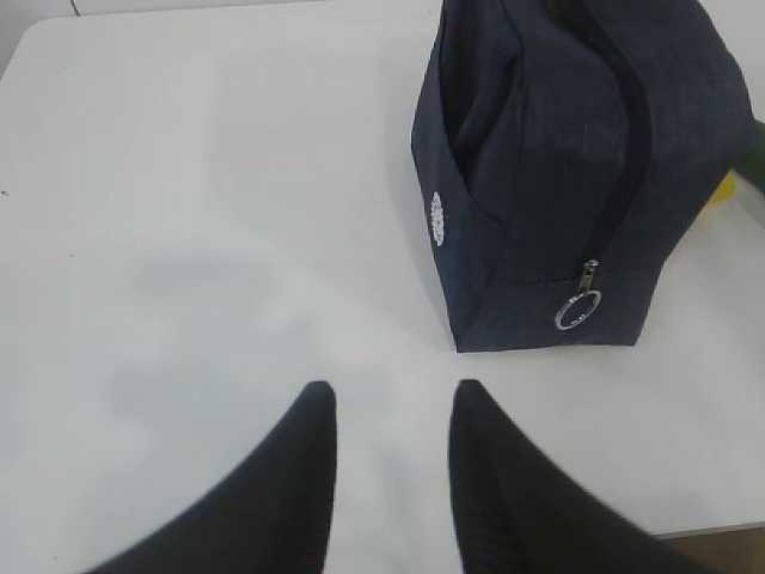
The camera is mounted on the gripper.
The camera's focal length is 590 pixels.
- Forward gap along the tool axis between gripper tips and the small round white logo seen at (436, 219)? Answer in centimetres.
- 26.3 cm
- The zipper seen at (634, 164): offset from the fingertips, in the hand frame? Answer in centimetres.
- Right 11.2 cm / up 1.9 cm / forward 17.1 cm
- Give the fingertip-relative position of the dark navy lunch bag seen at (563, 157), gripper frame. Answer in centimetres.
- Right 7.9 cm / up 2.4 cm / forward 16.7 cm
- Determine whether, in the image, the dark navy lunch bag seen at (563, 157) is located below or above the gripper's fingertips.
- Above
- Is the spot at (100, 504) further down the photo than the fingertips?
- Yes
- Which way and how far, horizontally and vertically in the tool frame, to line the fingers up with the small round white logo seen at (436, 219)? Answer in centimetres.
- Right 3.1 cm / down 3.4 cm
